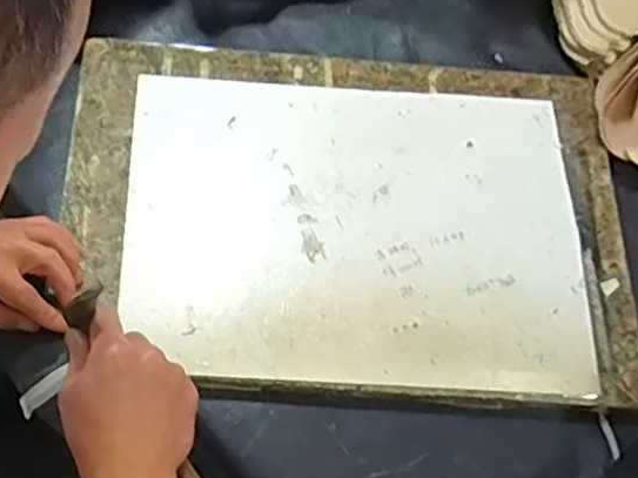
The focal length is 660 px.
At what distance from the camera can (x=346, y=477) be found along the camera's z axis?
49.6 cm

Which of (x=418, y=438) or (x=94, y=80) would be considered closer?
(x=418, y=438)

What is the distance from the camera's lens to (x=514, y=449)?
0.530 metres

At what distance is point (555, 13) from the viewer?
2.428ft

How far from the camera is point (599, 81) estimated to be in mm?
715

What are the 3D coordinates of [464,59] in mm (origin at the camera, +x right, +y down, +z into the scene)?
(134, -168, 718)

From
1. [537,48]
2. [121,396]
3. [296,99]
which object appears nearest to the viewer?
[121,396]

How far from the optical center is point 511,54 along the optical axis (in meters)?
0.734

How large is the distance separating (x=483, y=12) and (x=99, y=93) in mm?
393

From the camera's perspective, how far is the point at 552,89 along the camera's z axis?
69.8 centimetres

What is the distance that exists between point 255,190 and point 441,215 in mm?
162

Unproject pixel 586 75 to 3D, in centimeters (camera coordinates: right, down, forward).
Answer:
(24.8, -14.8, 72.4)

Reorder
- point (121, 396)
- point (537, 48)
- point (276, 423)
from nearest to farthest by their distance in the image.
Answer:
point (121, 396)
point (276, 423)
point (537, 48)

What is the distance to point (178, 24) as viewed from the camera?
2.235ft

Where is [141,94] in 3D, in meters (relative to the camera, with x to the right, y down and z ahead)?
(-0.163, -0.129, 0.611)

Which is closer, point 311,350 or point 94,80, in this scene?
point 311,350

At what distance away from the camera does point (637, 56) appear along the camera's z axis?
0.689m

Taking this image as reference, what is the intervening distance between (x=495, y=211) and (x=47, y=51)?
46.8cm

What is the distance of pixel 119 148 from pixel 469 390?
1.180ft

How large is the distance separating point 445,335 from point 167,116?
0.309 metres

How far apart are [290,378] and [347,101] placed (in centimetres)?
27.2

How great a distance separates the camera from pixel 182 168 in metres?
0.584

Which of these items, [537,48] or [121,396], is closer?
[121,396]
